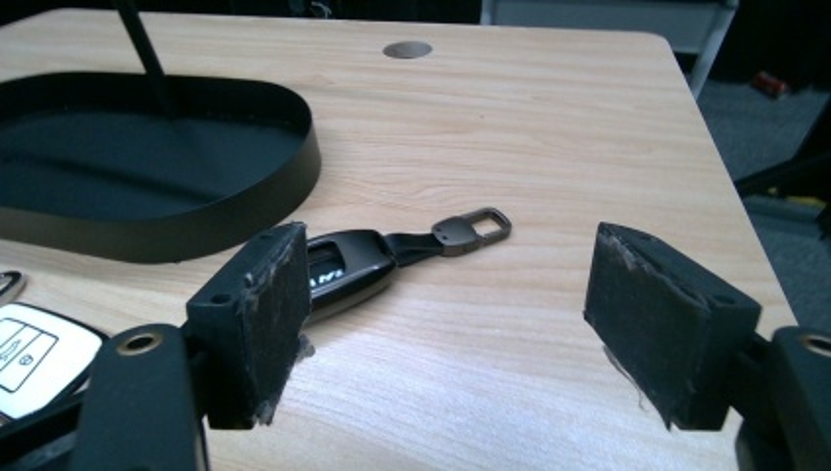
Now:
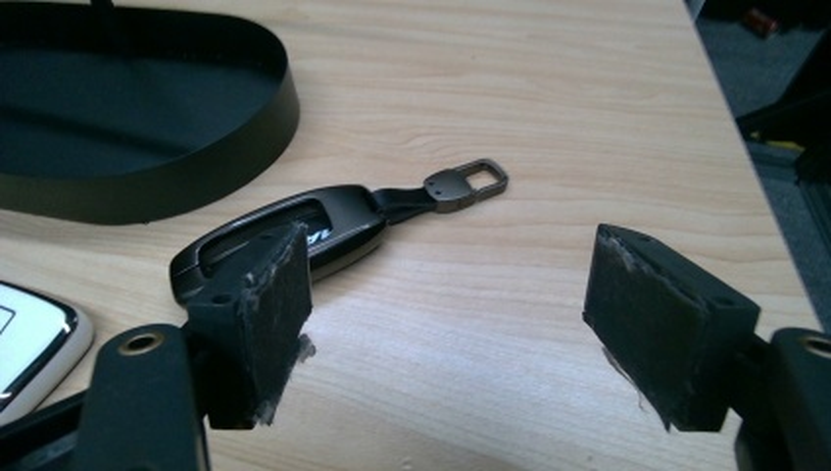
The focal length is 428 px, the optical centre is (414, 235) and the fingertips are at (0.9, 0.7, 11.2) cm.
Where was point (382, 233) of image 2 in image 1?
[391, 274]
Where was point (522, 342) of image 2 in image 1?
[522, 378]
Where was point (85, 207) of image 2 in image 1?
[124, 246]
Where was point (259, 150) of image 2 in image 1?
[283, 198]
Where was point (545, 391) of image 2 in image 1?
[544, 426]
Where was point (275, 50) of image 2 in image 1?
[301, 110]
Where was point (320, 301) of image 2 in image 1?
[332, 335]
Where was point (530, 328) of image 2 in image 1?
[530, 365]
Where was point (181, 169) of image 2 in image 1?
[210, 214]
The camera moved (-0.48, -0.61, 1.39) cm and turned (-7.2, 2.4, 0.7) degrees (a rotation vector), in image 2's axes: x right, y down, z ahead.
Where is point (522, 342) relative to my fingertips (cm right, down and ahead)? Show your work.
Same point in image 1: (522, 378)
Lens distortion: small
Corrected for the turn = (522, 378) rotated by (7.2, -2.4, -0.7) degrees = (501, 318)
Parallax in y = 318 − 342 = -24 px
Pixels from centre = 318 − 235 = 83 px
Depth = (focal length × move down − pixels from centre × move ahead) ÷ parallax = (428 × (-0.61) − 83 × 1.39) ÷ (-24) = (-261.08 − 115.37) ÷ (-24) = -376.45 ÷ (-24) = 15.7 cm
Right of the camera = (x − centre x) × depth ÷ focal length = (522 − 414) × 15.7 ÷ 428 = 4.0 cm
Down from the camera = (y − centre y) × depth ÷ focal length = (342 − 235) × 15.7 ÷ 428 = 3.9 cm
Offset = (right, down, depth) − fingertips = (4.0, 3.9, 15.7) − (0.9, 0.7, 11.2) = (3.1, 3.2, 4.5) cm
Between the fingers? no
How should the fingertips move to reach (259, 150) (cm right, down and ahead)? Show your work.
Same point in image 1: (283, 198)
Lens distortion: small
Corrected for the turn = (283, 198) rotated by (7.2, -2.4, -0.7) degrees = (260, 144)
Parallax in y = 144 − 150 = -6 px, too small to triangulate
Estimated depth ≈ 21.4 cm
Right of the camera = (x − centre x) × depth ÷ focal length = (259 − 414) × 21.4 ÷ 428 = -7.8 cm
Down from the camera = (y − centre y) × depth ÷ focal length = (150 − 235) × 21.4 ÷ 428 = -4.2 cm
Offset = (right, down, depth) − fingertips = (-7.8, -4.2, 21.4) − (0.9, 0.7, 11.2) = (-8.7, -4.9, 10.2) cm
Between the fingers? no
